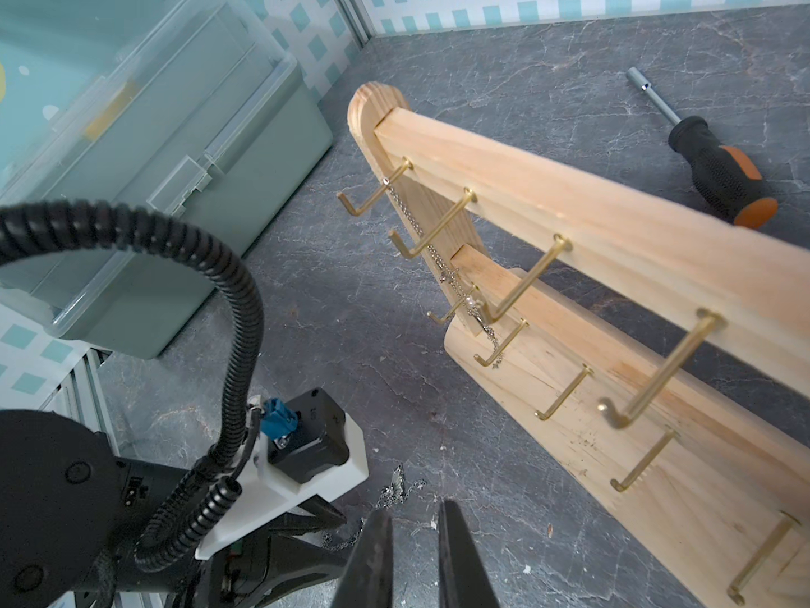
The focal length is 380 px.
- How far is the screwdriver near (728, 181) beyond where the jaws currently end, along the gripper axis?
- roughly 20.3 centimeters
- how much to move the arm left or right and up or down so it lines up with the screwdriver near (728, 181)
- right by 21.0 centimeters, up by 5.6 centimeters
